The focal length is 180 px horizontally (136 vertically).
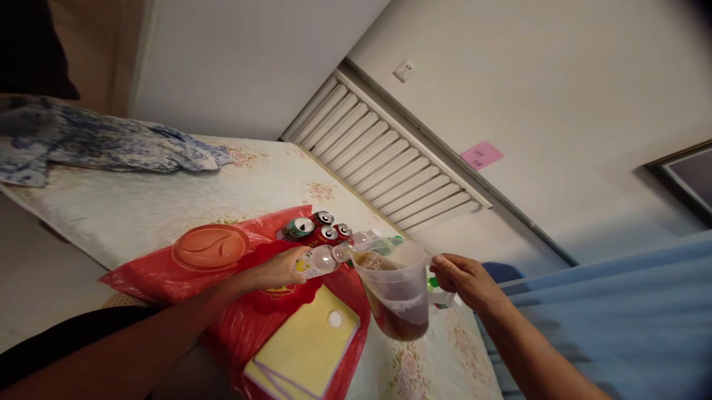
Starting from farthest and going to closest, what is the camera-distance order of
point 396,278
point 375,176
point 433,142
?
1. point 375,176
2. point 433,142
3. point 396,278

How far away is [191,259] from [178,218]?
117 mm

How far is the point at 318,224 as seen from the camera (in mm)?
485

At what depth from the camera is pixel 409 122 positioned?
903mm

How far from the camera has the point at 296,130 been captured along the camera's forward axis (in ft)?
3.620

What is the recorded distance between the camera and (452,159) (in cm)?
88.9

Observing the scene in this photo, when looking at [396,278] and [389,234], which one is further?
[389,234]

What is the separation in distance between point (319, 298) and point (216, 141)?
71.3 centimetres

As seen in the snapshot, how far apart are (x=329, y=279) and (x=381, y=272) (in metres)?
0.271

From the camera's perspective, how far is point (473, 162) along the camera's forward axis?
0.921m

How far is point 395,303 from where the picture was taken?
280 mm

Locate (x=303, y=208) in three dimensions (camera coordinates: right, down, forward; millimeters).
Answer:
(-175, 37, 606)

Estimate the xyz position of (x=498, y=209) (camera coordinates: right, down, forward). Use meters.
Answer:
(0.776, 0.066, 0.967)

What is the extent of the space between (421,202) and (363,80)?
885 mm

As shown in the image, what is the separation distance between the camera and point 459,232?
109.0 cm

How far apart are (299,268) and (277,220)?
9.17 inches

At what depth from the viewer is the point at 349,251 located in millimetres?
340

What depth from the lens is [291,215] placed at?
564 mm

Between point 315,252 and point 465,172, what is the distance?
2.987ft

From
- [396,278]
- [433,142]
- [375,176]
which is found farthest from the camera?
[375,176]

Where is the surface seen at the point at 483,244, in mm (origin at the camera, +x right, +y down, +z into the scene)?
(771, 352, 1079)

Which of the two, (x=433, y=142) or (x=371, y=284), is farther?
(x=433, y=142)

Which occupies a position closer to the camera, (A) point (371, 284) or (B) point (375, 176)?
(A) point (371, 284)
